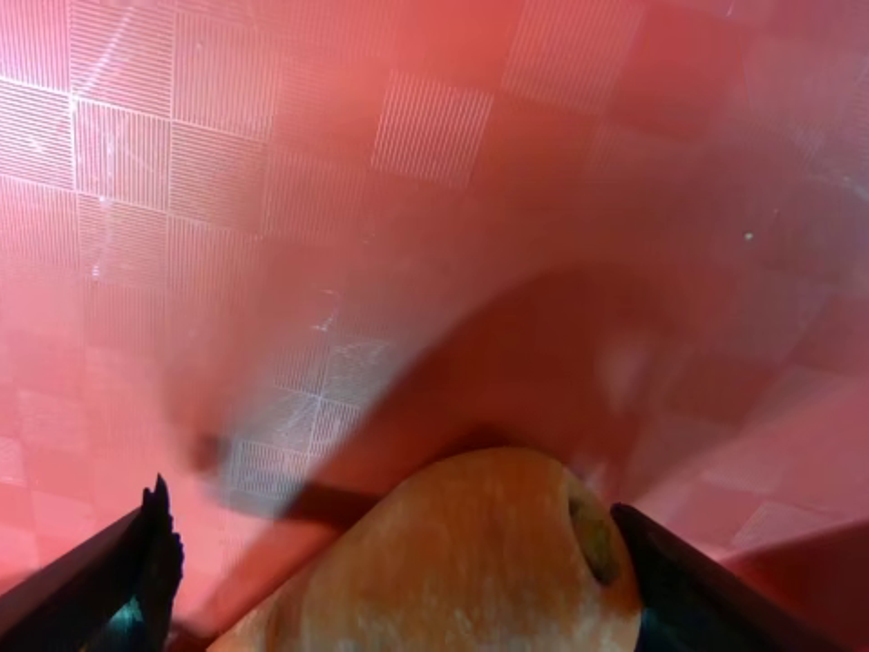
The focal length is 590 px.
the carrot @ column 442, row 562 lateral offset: 0.8 centimetres to the right
